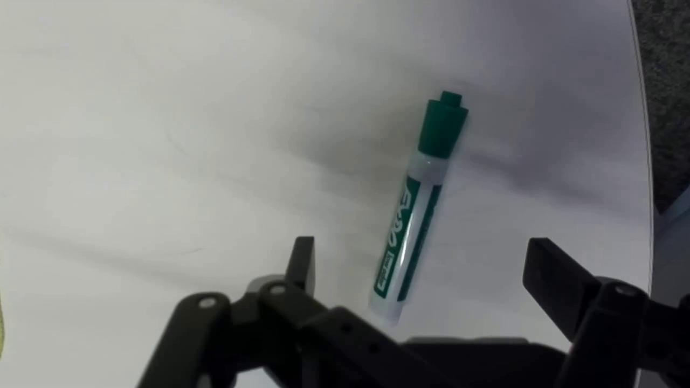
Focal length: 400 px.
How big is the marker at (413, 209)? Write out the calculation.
True size ~ 12.0 cm
Edges: (379, 317), (452, 93)
Size in pixels = sqrt((452 - 379)**2 + (317 - 93)**2) = 236 px
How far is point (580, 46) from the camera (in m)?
0.176
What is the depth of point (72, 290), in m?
0.216
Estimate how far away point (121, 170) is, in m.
0.193
